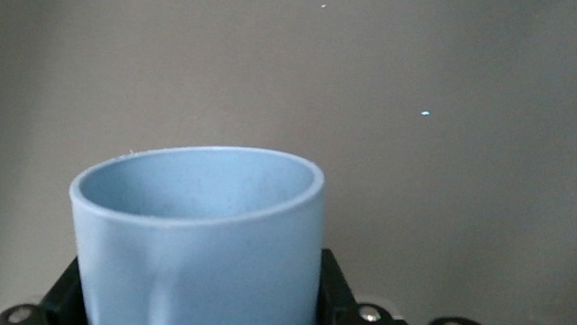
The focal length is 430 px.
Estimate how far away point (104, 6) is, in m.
0.497
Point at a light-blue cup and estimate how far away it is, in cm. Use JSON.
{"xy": [199, 239], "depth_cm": 9.7}
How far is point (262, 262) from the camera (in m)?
0.102
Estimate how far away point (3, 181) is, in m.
0.592
